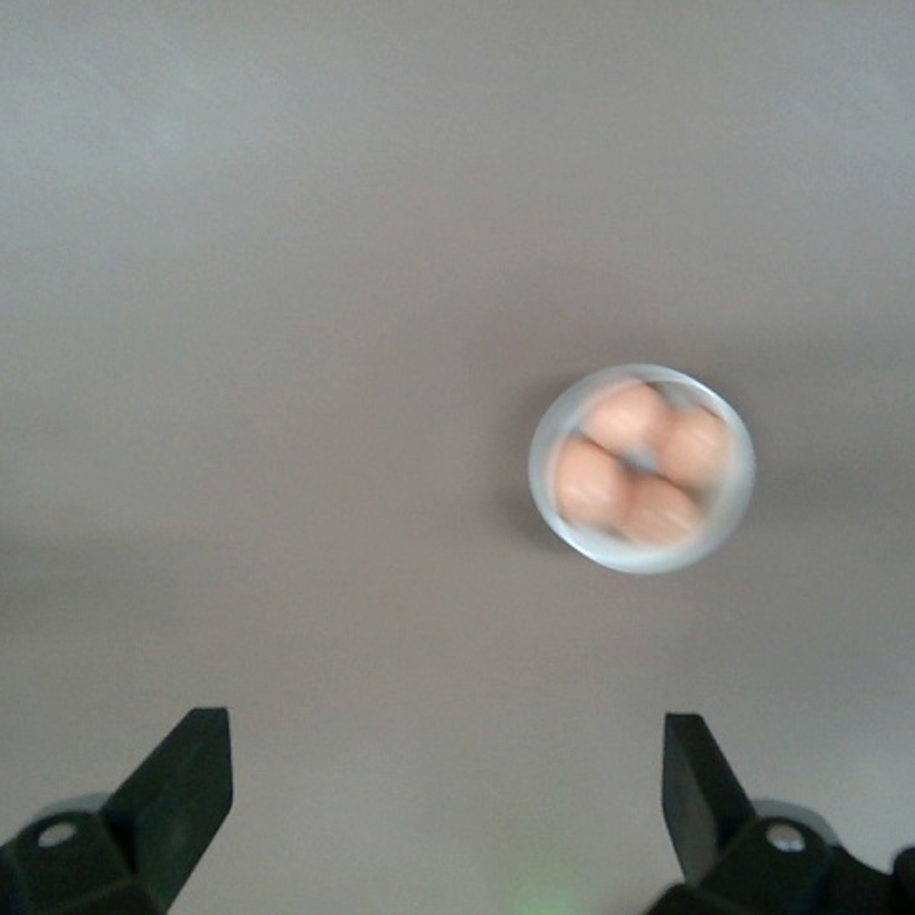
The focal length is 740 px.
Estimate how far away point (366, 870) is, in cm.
55.6
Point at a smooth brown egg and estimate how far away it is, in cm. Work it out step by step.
Pixel: (626, 420)
Endpoints: (599, 398), (660, 438)
Size in pixels = sqrt((660 - 599)^2 + (438 - 398)^2) = 73 px
True size ≈ 4.1 cm
Distance from the camera = focal length * true size / size in pixels = 740 * 4.1 / 73 = 41.6 cm
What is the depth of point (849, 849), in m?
0.584
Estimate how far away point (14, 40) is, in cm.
37.2
